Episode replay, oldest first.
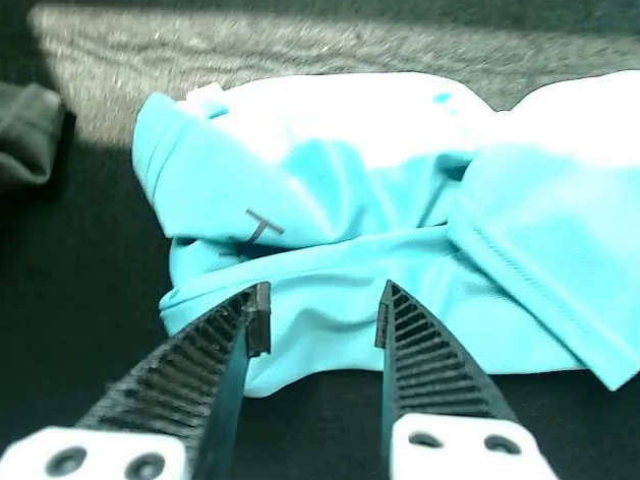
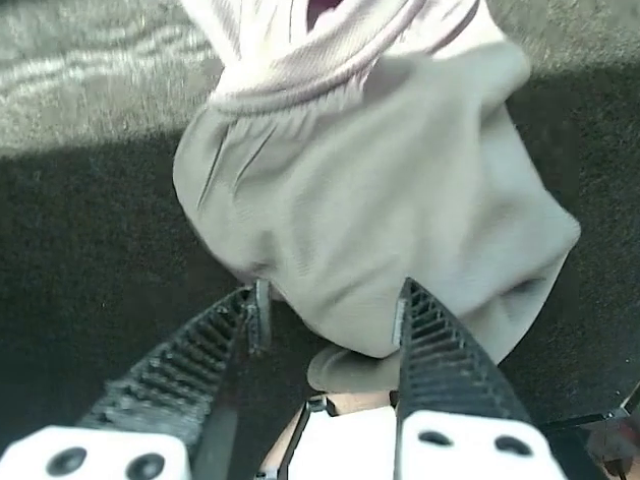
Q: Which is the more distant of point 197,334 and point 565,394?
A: point 565,394
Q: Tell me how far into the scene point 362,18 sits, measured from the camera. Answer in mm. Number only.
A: 190
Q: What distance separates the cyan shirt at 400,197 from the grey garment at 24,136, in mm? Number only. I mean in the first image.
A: 176
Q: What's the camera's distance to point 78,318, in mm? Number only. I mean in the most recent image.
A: 239
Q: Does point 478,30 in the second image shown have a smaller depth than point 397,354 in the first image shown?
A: no
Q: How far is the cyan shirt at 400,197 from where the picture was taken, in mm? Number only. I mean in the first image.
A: 208
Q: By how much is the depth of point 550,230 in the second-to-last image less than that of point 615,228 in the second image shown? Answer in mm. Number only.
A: 34
